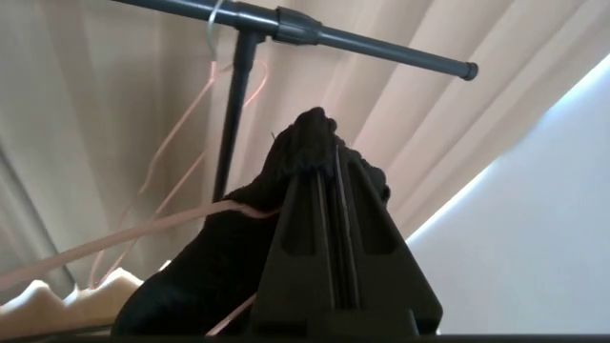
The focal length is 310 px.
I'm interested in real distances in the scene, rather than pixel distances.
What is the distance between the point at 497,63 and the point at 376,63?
298 mm

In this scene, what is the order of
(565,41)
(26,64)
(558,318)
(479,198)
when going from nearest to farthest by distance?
(26,64) < (565,41) < (558,318) < (479,198)

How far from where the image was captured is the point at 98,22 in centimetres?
49.2

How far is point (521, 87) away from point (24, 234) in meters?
1.371

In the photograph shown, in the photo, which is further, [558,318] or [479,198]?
[479,198]

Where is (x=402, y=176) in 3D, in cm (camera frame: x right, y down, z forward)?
(34.4, 1.7, 107.4)

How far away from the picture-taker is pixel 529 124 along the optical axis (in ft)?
3.042

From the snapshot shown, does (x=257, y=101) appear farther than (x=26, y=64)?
Yes

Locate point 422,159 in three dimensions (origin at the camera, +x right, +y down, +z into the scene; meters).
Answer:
(0.389, -0.041, 1.009)

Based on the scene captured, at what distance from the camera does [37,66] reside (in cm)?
52.7

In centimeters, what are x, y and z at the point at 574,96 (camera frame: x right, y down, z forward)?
(77.9, -21.7, 87.7)

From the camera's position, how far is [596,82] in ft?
2.716

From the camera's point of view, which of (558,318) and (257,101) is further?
(558,318)

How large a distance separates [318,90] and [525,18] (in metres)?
0.459

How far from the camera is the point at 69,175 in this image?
73.7cm

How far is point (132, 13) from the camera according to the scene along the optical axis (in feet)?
1.653

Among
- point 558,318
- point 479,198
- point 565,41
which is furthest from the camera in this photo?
point 479,198

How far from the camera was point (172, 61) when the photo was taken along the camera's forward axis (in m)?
0.586

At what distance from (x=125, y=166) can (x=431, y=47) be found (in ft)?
2.493

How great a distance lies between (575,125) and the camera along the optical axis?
88.0 cm

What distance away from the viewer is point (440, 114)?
85.1 centimetres

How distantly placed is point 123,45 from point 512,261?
130.0 cm

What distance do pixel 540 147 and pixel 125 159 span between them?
1.204 meters
